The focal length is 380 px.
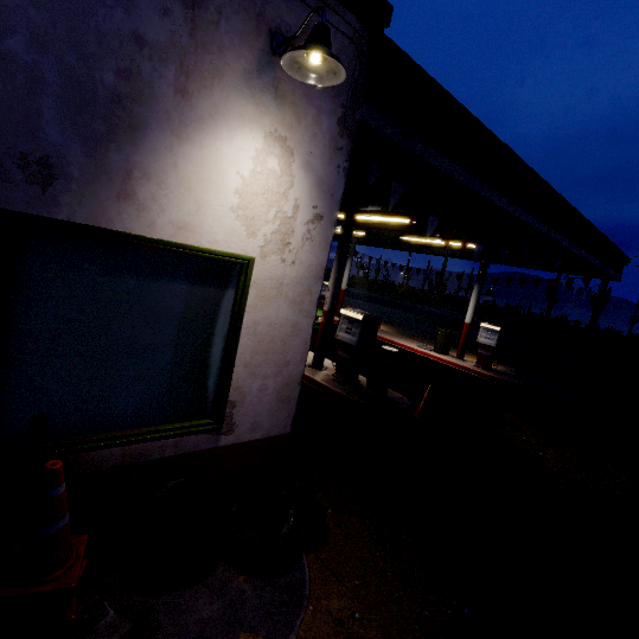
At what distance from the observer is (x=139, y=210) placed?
2.49 meters

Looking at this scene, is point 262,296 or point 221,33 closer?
point 221,33

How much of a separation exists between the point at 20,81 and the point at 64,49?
0.31 m

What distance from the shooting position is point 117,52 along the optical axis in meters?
2.17

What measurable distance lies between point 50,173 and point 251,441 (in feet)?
9.11

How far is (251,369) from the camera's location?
3507 millimetres

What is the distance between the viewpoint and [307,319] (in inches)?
151

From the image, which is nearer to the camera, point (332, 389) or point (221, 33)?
point (221, 33)

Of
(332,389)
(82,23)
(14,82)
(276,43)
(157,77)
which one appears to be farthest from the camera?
(332,389)

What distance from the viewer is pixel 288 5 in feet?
9.29

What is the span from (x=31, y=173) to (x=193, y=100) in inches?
45.4

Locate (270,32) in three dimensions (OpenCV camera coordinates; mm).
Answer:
(-374, -2198, 2790)

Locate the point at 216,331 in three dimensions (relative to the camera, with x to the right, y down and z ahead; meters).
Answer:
(-0.89, 0.10, 3.21)

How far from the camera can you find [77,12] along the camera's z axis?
199cm

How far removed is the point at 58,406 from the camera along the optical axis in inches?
99.1

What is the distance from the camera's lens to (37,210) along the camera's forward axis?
6.92 ft

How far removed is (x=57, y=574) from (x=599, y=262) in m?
12.9

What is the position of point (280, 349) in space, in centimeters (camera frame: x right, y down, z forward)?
(-39, 28, 368)

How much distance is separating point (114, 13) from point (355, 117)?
214cm

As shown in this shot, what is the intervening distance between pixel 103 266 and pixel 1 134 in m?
0.89

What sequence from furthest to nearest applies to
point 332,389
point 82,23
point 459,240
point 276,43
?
point 459,240 → point 332,389 → point 276,43 → point 82,23

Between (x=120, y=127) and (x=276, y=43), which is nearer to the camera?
(x=120, y=127)

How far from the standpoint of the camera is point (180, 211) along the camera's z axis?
268 centimetres
